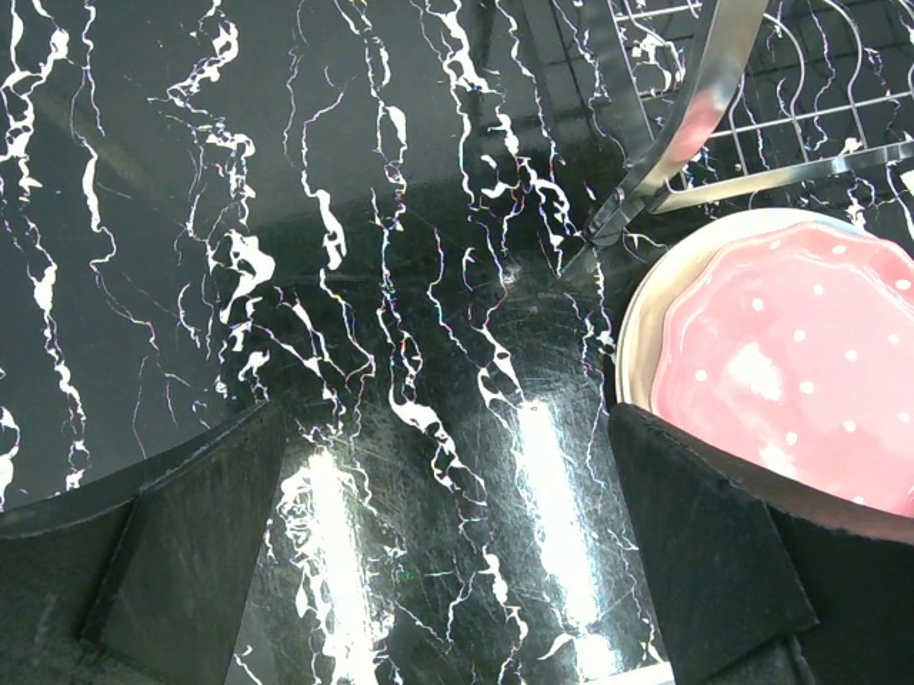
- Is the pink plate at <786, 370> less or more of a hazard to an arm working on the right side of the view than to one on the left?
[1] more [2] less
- [1]
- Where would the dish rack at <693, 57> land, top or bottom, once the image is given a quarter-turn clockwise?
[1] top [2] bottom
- [2]
